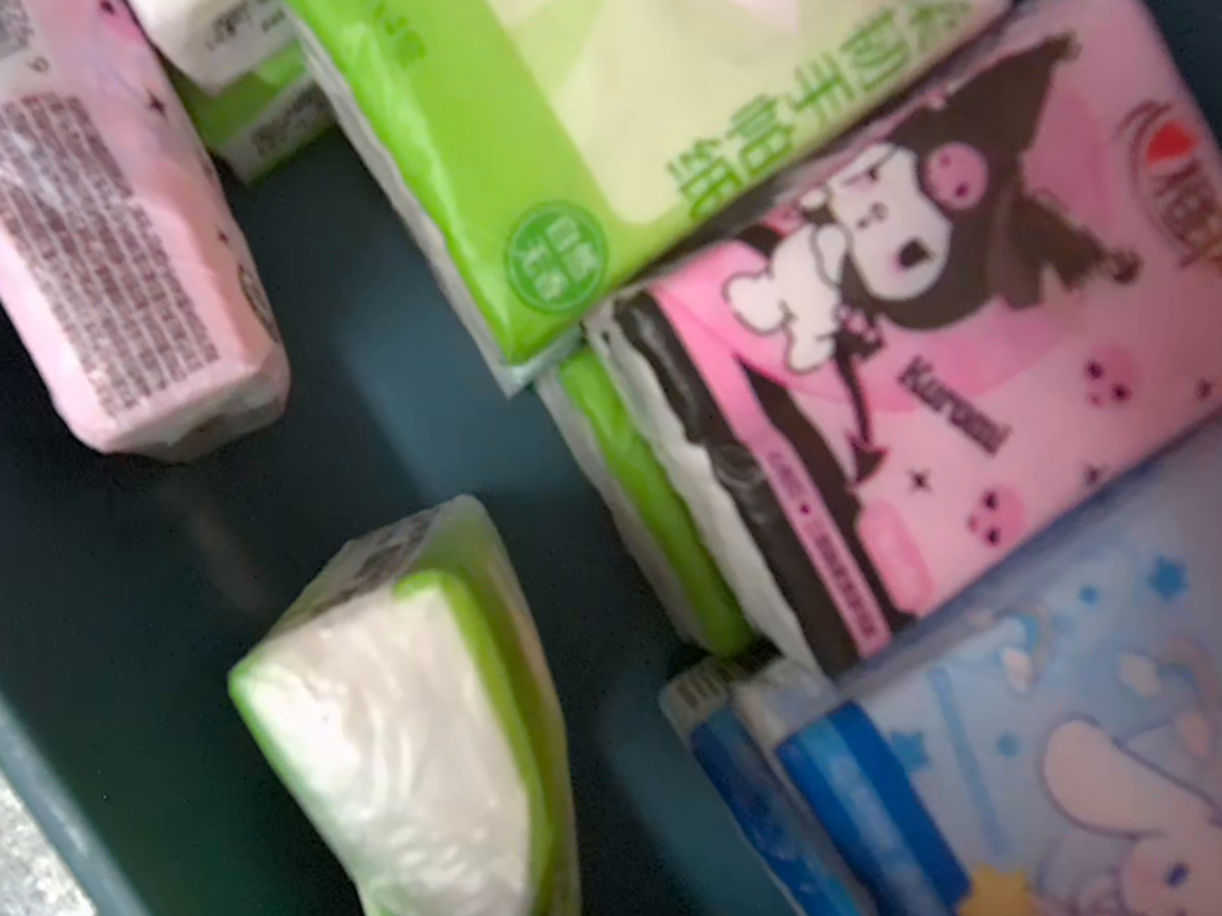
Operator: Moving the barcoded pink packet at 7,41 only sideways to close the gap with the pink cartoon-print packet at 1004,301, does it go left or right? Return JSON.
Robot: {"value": "right"}
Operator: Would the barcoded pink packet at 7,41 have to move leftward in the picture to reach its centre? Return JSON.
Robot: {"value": "no"}
